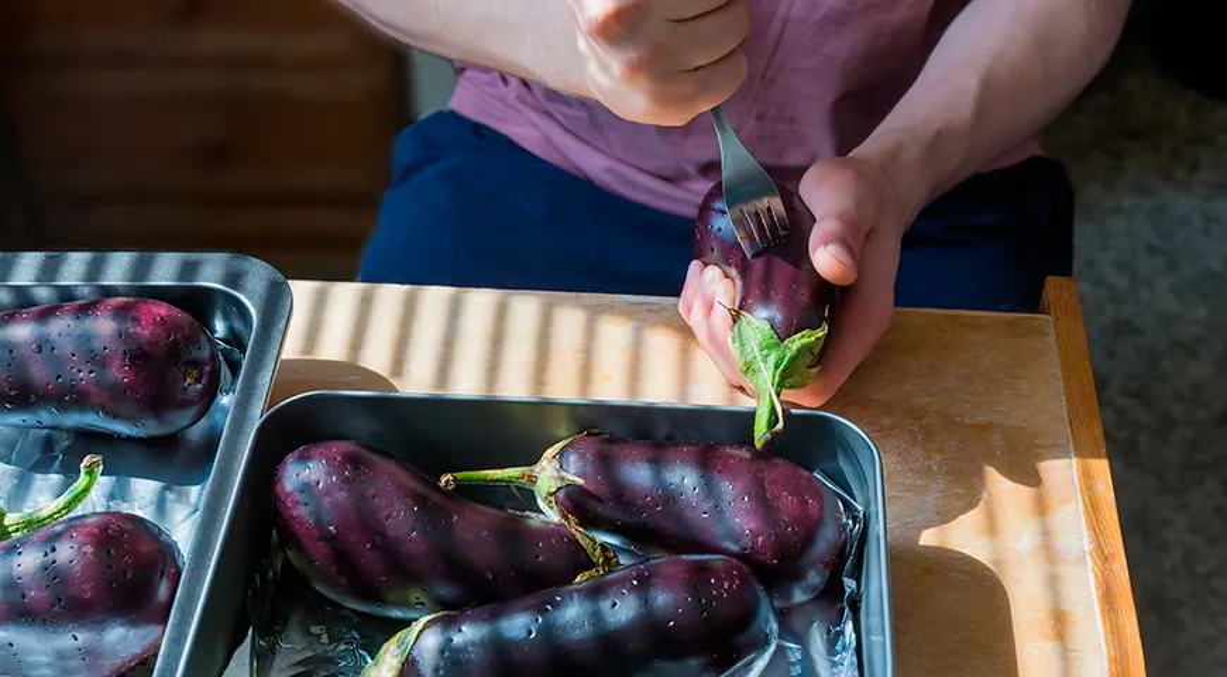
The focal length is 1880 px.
Q1. How long would the purple eggplant @ <691, 504> be if I held it up to a ruler? Spell it out.
A1. Two hundred twenty-eight millimetres

Q2. What's the depth of the purple eggplant @ <691, 504> in this frame? Spell it out.
A2. One thousand fifty-one millimetres

Q3. Along the viewing direction, how far away is the metal fork @ <749, 193>? Spell it out.
A3. One thousand one hundred seventy-three millimetres

